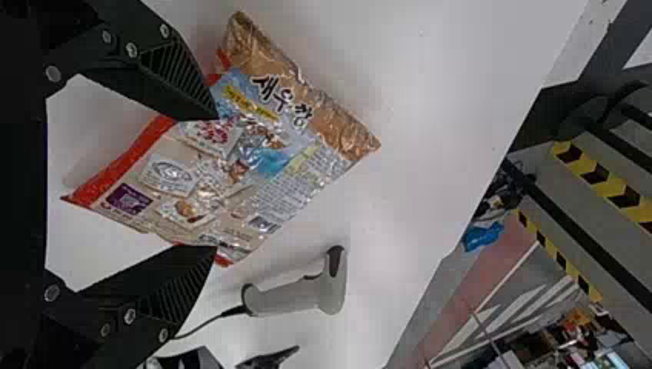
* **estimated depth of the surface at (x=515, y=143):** 195.2 centimetres
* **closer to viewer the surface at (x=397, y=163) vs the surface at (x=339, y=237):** The surface at (x=397, y=163)
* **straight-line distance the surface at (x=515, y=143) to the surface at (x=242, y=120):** 207.3 centimetres
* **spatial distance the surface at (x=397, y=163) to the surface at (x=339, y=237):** 14.8 centimetres
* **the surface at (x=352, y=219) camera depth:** 47.1 centimetres
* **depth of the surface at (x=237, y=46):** 22.3 centimetres
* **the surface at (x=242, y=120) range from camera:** 25.8 centimetres
